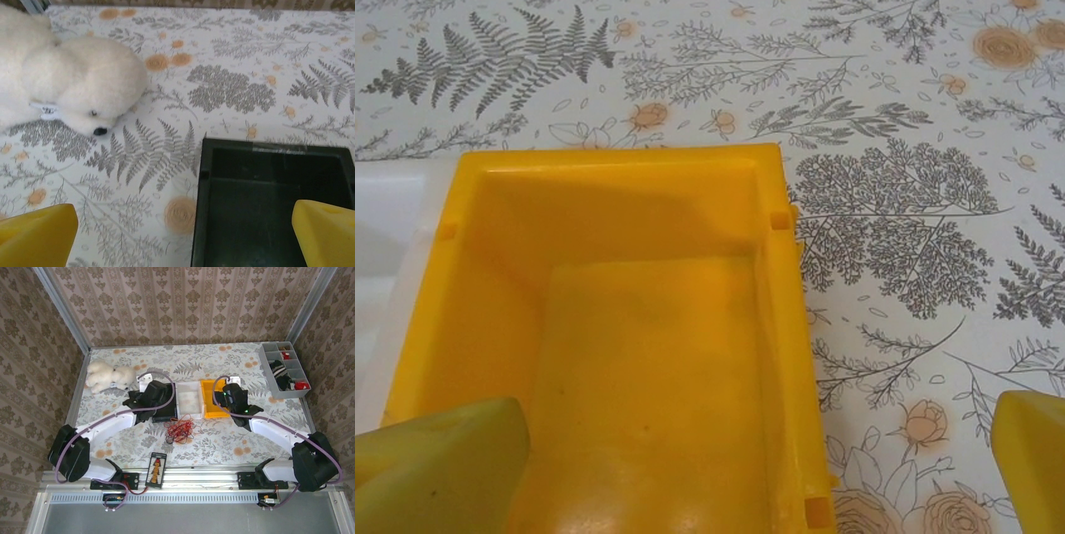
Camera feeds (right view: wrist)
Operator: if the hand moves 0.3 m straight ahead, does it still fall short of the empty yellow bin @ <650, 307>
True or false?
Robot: false
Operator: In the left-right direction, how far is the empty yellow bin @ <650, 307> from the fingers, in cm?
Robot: Just about 4.9 cm to the left.
